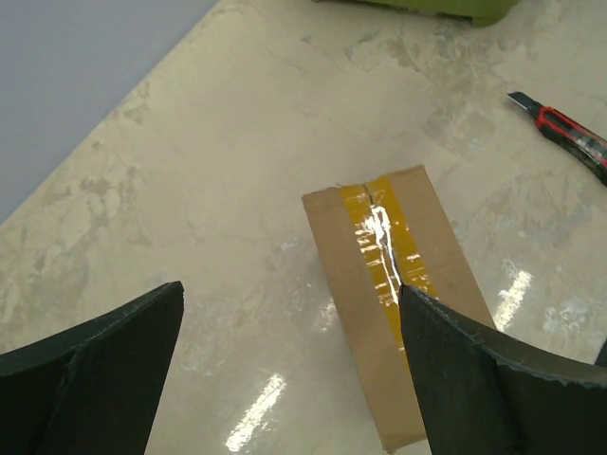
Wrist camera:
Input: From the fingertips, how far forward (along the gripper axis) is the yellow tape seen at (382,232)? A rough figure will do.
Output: 12 centimetres ahead.
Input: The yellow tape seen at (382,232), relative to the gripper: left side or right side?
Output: Hmm, right.
